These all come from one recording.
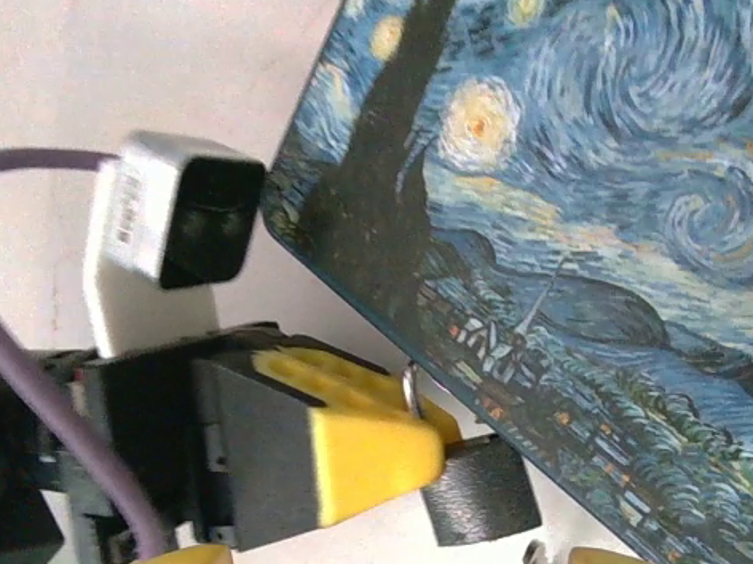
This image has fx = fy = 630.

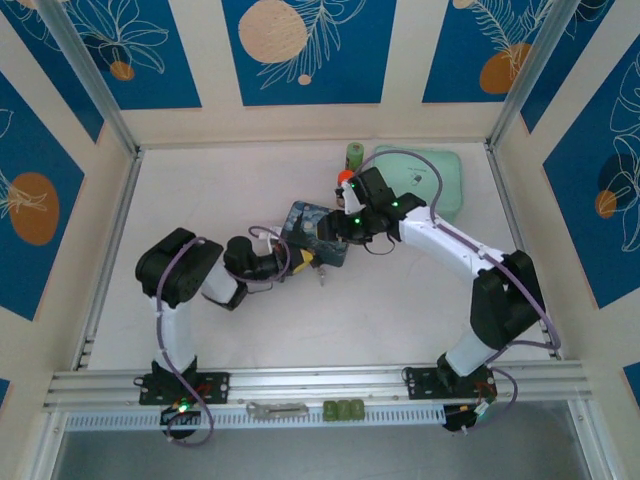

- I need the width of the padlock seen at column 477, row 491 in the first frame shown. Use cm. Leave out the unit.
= 3.1
